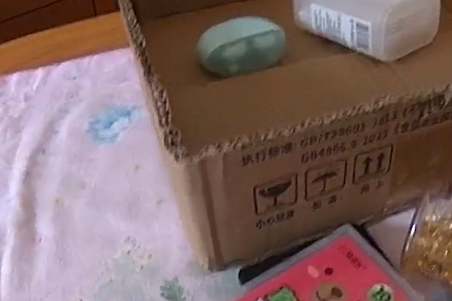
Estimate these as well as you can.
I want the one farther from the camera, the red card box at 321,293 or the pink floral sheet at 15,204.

pink floral sheet

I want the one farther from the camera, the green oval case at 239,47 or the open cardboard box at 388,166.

green oval case

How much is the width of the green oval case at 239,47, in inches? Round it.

2

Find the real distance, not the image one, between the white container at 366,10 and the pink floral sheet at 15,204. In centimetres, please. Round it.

25

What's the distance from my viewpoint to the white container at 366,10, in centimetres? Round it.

34

